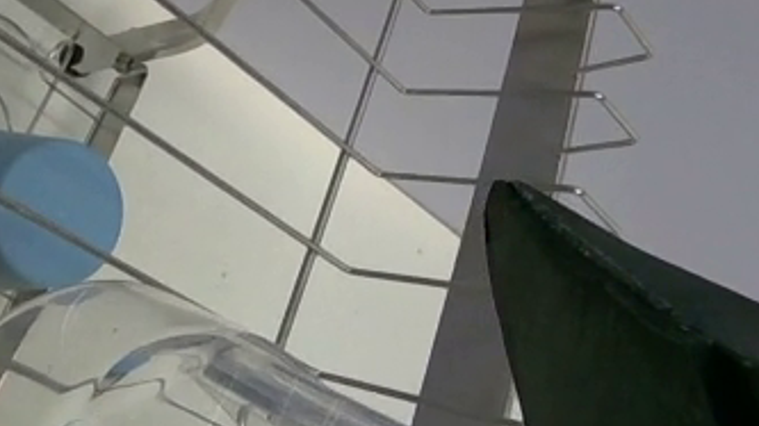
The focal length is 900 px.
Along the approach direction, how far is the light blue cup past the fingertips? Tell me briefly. Roughly 12.3 cm.
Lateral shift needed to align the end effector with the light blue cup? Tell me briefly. Estimate: 7.8 cm to the left.
